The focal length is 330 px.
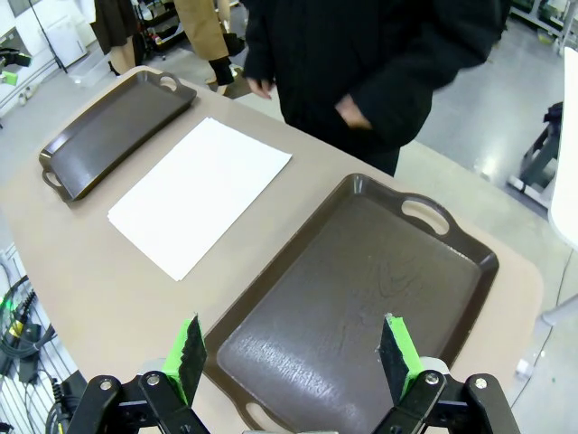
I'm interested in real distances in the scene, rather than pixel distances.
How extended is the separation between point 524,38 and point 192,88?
4.006 metres

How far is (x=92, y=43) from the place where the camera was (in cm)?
308.8

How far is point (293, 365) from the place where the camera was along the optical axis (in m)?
0.404

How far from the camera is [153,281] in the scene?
1.601 feet

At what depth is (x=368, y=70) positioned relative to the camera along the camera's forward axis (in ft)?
1.811

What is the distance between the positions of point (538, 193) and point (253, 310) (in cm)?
194.2

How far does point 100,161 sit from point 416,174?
1544mm

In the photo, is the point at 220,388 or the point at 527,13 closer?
the point at 220,388

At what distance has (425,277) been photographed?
0.452 meters

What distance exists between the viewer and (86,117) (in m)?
0.728

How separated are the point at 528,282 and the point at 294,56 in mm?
615

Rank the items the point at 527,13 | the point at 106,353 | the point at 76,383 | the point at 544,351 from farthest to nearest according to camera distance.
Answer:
the point at 527,13, the point at 544,351, the point at 76,383, the point at 106,353

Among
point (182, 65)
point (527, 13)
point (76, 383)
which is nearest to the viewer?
point (76, 383)

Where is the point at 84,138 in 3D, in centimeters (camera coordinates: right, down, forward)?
(-53.0, -22.4, 70.1)

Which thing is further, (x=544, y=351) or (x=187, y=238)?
(x=544, y=351)

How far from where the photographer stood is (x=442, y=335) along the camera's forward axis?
1.322 ft

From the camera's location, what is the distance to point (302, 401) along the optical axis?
37.8 cm

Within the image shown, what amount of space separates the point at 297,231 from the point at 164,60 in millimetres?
2785

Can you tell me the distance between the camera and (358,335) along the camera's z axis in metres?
0.418

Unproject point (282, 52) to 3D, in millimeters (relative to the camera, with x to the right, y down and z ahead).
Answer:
(-19, -377, 643)

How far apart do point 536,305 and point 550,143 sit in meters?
1.520

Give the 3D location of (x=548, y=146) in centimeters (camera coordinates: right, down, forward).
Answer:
(144.0, -44.9, 138.1)

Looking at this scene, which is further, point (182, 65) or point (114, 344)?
point (182, 65)
